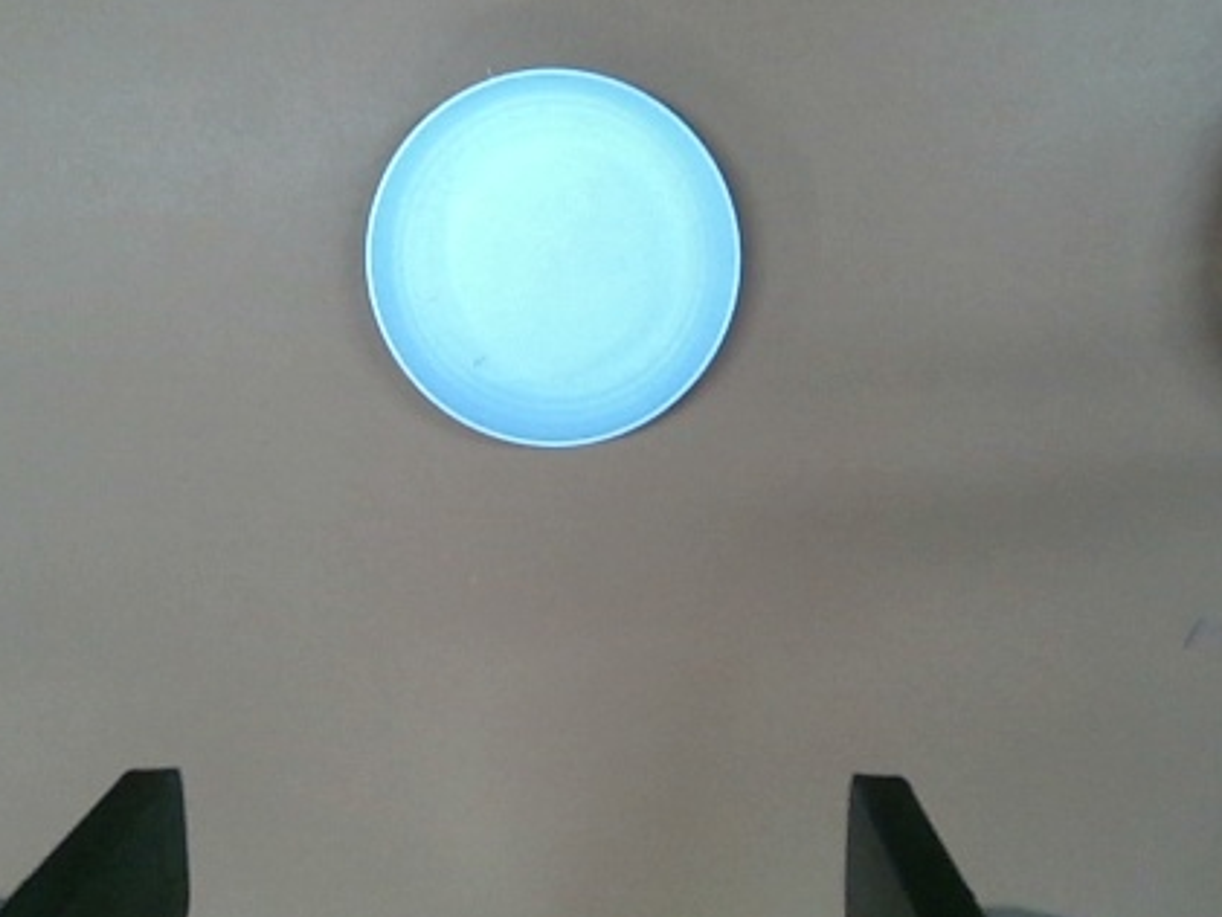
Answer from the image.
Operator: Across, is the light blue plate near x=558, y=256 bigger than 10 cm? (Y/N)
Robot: Y
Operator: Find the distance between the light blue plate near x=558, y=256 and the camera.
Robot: From where the picture was taken, the light blue plate near x=558, y=256 is about 61.4 cm away.
